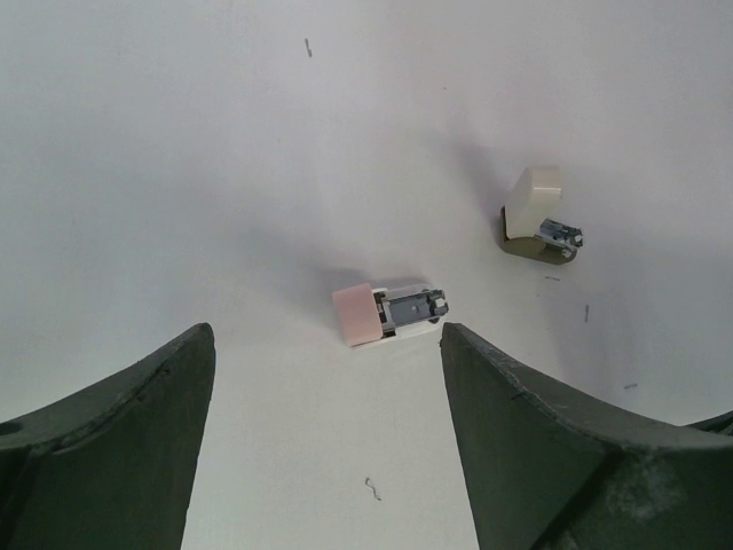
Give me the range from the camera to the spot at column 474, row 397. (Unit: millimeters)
117 mm
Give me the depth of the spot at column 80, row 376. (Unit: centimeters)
19.9 cm
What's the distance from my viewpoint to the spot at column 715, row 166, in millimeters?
468 mm
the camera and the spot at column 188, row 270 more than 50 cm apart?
no
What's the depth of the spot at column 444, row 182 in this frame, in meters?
0.318 m
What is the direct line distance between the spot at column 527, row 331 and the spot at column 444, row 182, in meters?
0.107 m
